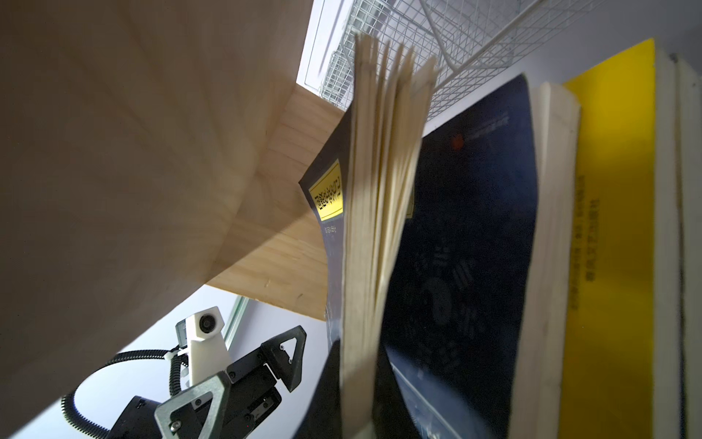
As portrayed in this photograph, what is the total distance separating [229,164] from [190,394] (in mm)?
202

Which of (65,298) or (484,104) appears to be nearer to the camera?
(65,298)

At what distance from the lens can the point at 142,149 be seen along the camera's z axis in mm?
61

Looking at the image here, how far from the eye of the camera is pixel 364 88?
65 mm

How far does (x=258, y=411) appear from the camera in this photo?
11.04 inches

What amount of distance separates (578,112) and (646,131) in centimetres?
1.7

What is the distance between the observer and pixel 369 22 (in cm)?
32.7

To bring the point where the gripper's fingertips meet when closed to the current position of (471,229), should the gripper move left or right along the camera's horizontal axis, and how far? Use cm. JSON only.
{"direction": "right", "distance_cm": 4.4}

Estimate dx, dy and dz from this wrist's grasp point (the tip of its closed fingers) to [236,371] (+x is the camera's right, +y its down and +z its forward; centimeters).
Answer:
(-13.7, 12.6, 19.5)

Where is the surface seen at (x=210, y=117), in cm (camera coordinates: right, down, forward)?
(-5.3, -3.2, 9.0)

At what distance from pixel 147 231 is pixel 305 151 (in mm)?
194

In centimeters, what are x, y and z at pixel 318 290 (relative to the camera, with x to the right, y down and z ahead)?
(-3.6, 7.5, 25.1)

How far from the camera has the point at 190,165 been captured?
0.09 m

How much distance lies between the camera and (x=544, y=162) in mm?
73

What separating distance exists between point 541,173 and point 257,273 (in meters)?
0.23

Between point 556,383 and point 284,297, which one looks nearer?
point 556,383

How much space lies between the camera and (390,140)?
0.07 m

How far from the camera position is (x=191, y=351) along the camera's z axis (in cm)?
28.0

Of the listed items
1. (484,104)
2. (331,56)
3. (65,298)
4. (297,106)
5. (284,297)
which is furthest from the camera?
(331,56)

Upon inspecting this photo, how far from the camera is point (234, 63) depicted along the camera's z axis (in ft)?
0.30

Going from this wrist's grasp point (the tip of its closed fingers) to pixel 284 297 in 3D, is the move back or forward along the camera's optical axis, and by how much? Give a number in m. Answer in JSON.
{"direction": "forward", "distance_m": 0.145}

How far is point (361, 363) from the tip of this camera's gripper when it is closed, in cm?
3.2

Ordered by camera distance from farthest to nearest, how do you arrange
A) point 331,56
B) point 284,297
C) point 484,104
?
point 331,56, point 284,297, point 484,104

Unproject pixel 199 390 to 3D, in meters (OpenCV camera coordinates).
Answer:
(-0.133, 0.144, 0.211)

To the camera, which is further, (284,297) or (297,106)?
(297,106)

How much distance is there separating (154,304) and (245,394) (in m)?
0.23

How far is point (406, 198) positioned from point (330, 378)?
54mm
